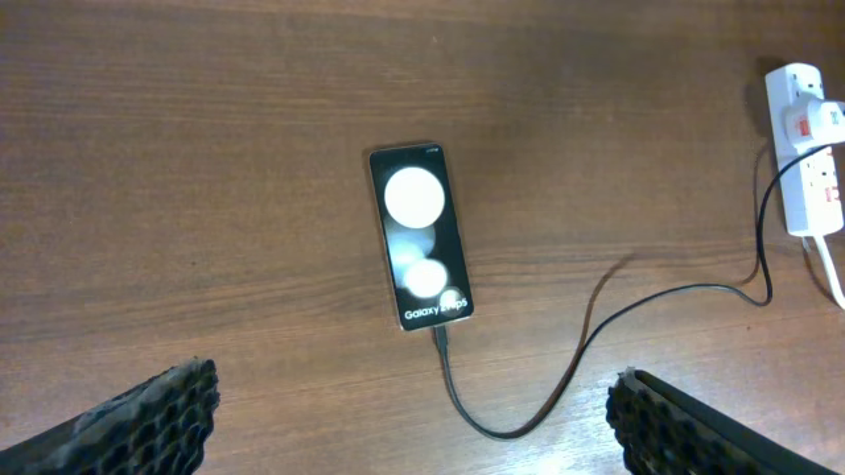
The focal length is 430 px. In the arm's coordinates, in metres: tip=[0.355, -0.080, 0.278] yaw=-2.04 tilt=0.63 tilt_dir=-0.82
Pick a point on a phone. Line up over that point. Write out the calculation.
Phone: at (415, 203)
Spot straight below the gripper: (339, 319)
Error right in the picture: about 0.065 m
Error up in the picture: about 0.105 m
Picture right, in the arm's axes = (cos(yaw), sin(yaw)) = (cos(-2.04), sin(-2.04)) = (-0.452, -0.892)
Picture up, in the arm's axes = (-sin(yaw), cos(yaw)) = (0.892, -0.452)
Move = error right * picture right + error up * picture up = 0.065 * (-0.452, -0.892) + 0.105 * (0.892, -0.452) = (0.064, -0.105) m
Target = tip + move = (0.355, -0.080) + (0.064, -0.105) = (0.419, -0.185) m
Length of the move = sqrt(0.064^2 + (-0.105)^2) = 0.123 m
Lined up already (within 0.02 m)? 0.123 >= 0.02, so no
